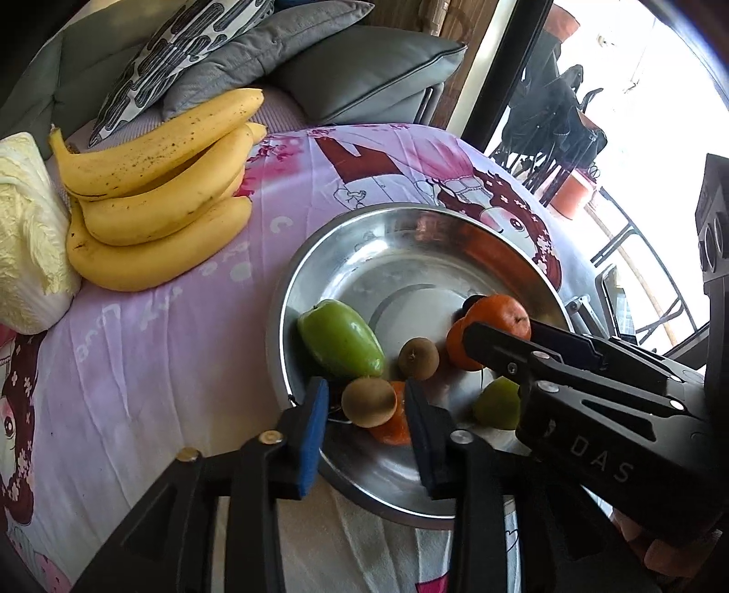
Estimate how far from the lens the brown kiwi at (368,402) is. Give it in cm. 11.9
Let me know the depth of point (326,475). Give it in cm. 11.5
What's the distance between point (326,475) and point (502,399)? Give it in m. 0.114
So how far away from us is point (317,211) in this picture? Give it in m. 0.241
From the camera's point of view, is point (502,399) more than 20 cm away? No.
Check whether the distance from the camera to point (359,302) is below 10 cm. No.
